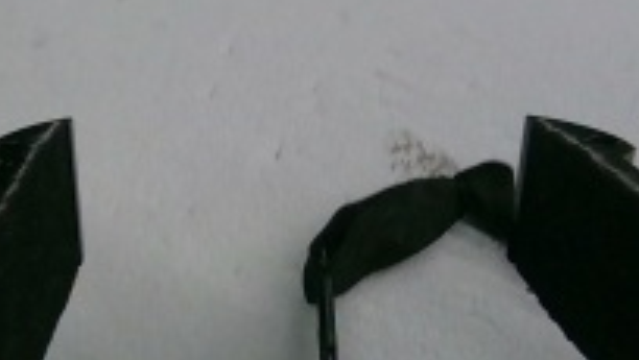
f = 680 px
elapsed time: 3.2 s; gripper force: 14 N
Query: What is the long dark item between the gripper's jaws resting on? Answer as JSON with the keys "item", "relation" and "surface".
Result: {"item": "long dark item", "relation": "on", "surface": "pale surface"}
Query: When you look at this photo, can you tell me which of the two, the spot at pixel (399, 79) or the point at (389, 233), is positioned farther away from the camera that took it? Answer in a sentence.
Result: The spot at pixel (399, 79) is further.
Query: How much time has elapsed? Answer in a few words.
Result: 3.2 s
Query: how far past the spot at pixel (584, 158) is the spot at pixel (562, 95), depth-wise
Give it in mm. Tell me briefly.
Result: 112 mm more distance.
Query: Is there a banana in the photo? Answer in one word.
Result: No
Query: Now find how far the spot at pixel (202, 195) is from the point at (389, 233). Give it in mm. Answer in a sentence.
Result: The distance is about 45 mm.
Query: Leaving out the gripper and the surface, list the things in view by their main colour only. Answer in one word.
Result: Black
